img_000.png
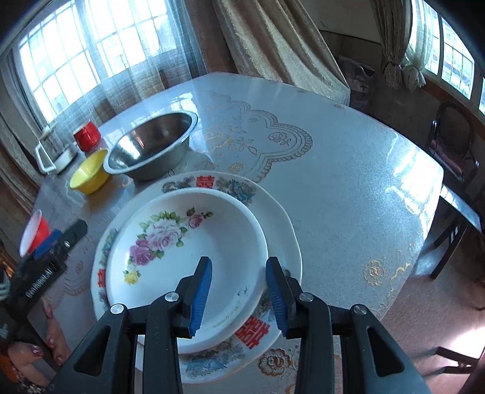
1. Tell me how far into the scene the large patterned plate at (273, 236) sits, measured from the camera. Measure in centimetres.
14.3 centimeters
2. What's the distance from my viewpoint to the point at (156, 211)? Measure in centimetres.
17.9 centimeters
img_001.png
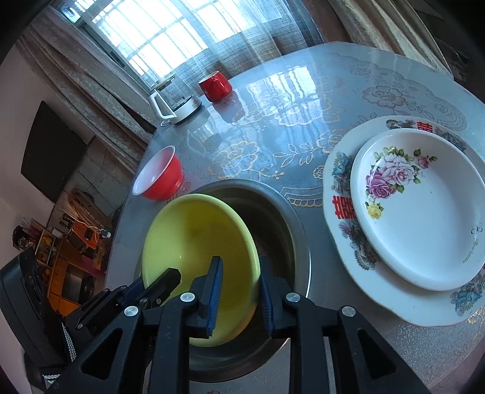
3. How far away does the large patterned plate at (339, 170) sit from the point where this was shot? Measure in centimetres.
13.6 centimeters
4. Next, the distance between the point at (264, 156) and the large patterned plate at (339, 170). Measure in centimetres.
13.3 centimeters
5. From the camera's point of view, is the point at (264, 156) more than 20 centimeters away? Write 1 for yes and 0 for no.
1
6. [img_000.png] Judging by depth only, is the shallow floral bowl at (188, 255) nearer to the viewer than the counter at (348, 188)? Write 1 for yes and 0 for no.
1
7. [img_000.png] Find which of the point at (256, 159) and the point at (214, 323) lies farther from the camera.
The point at (256, 159)
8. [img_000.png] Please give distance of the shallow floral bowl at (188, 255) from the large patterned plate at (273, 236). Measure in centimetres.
7.8 centimeters
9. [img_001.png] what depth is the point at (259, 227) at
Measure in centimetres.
15.8 centimeters
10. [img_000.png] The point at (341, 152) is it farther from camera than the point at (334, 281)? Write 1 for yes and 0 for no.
1
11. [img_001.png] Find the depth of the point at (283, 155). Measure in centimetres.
23.3 centimeters
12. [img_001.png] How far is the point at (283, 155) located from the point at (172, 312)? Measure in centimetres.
22.1 centimeters
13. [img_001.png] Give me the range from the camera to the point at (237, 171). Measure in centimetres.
26.2 centimeters
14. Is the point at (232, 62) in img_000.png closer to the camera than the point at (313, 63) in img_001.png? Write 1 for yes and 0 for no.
0
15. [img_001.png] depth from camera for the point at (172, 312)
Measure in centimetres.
6.5 centimeters
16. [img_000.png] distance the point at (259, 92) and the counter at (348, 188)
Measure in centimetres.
37.6 centimeters
